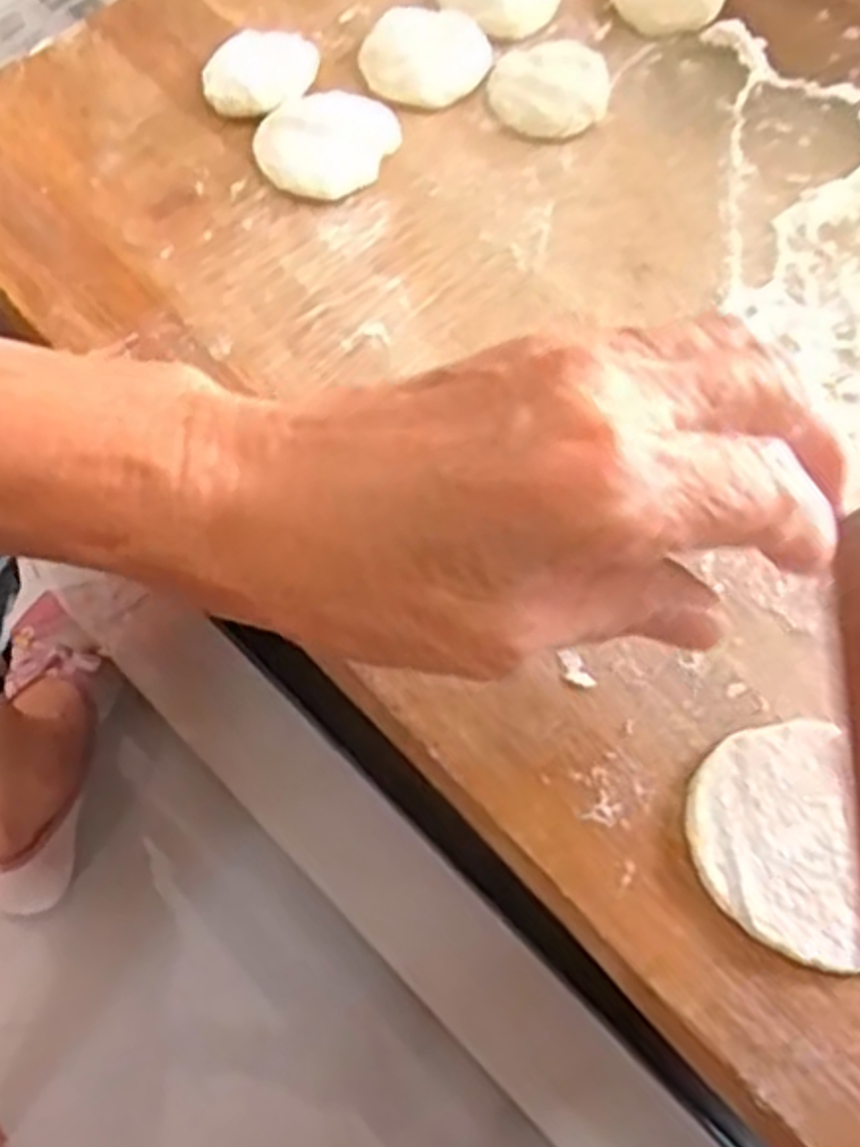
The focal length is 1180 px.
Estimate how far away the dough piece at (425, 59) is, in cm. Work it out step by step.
Endpoints: (357, 59), (493, 59)
Real span ≈ 4.4 cm
Span in pixels = 493 - 357 = 136 px
Distance from the camera = focal length × real span / span in pixels = 1180 × 4.4 / 136 = 38.2 cm
